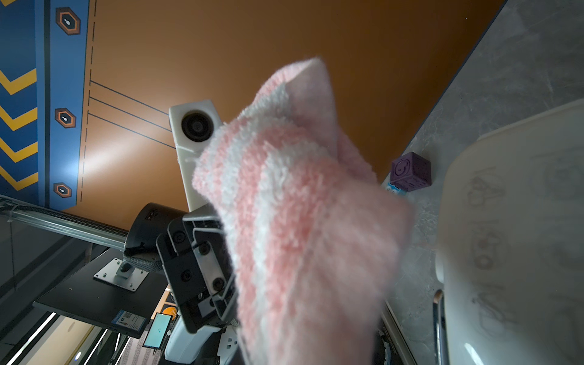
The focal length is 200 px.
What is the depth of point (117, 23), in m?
0.42
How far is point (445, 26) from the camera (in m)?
0.47
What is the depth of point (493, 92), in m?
0.38
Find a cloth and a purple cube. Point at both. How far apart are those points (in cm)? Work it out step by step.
Cloth: pixel (300, 221), depth ≈ 4.7 cm
Purple cube: pixel (411, 172), depth ≈ 42.0 cm
Difference across the image ≈ 25.5 cm
Depth difference = 42.0 - 4.7 = 37.3 cm
Straight-line distance = √(difference across the image² + depth difference²) = √(25.5² + 37.3²) = 45.2 cm
